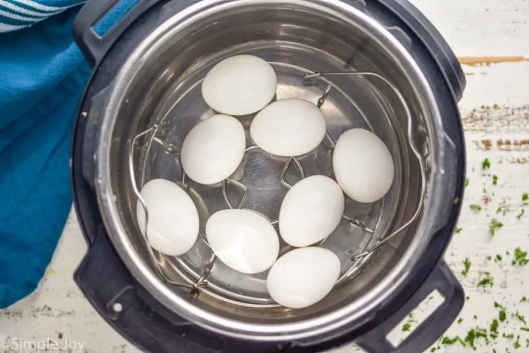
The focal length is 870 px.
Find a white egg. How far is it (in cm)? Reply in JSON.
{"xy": [289, 127], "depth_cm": 64.2}
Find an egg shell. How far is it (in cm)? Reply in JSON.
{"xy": [168, 217], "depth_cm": 62.3}
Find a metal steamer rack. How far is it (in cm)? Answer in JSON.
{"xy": [211, 261], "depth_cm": 66.3}
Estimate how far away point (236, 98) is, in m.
0.647
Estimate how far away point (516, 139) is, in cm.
71.3
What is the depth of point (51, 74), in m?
0.661
